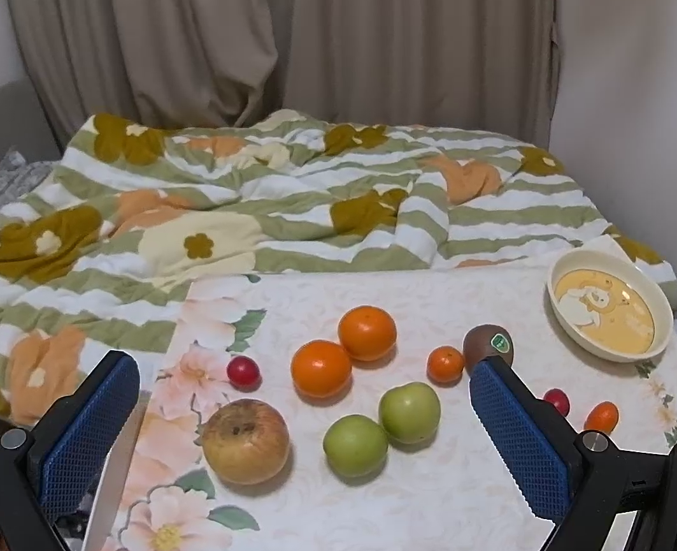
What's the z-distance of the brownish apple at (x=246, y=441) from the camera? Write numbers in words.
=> Twenty-seven centimetres
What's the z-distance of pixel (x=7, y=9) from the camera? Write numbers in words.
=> Eighty-five centimetres
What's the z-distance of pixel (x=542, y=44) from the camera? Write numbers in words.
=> One hundred seventeen centimetres
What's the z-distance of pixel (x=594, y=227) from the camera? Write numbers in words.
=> Eighty-five centimetres
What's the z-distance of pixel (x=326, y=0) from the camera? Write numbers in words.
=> One hundred seventeen centimetres
